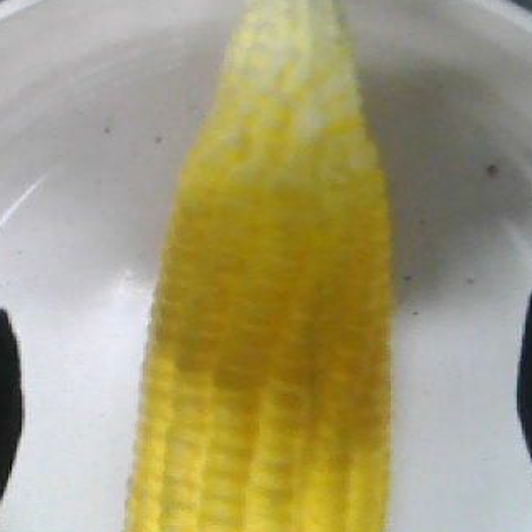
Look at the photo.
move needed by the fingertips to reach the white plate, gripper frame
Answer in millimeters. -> 54 left; 4 up; 56 forward
